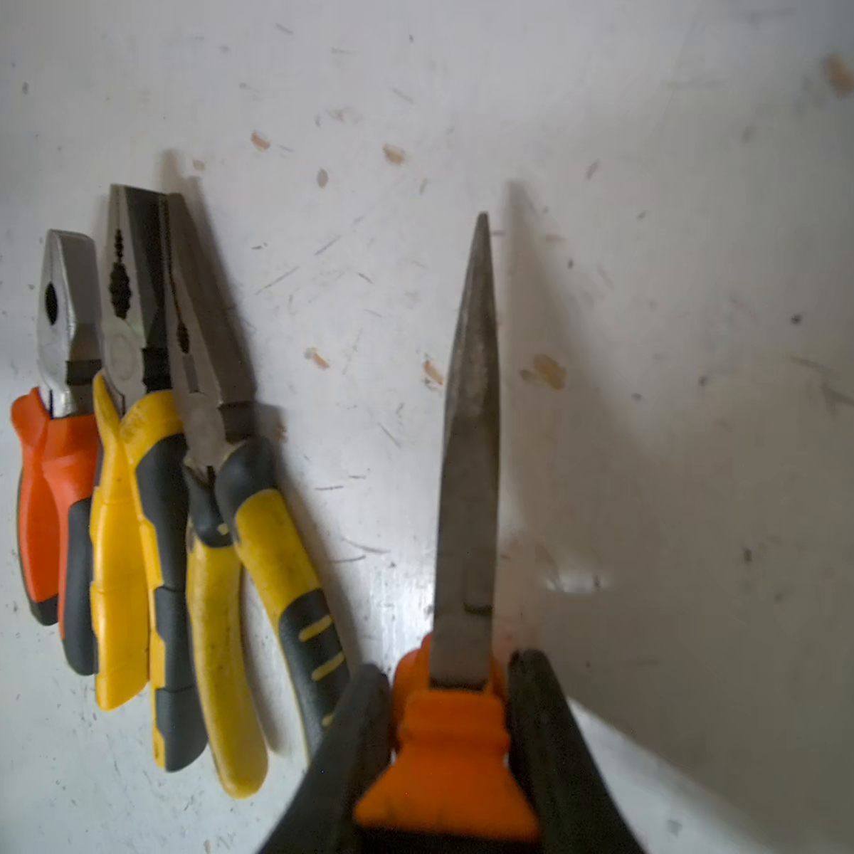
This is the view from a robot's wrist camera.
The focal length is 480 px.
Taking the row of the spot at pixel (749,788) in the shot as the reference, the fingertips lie above it.
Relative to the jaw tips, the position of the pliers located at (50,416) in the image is higher.
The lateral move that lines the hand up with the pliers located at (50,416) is 5 in to the left.
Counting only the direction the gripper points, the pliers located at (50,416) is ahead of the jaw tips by 3 in.
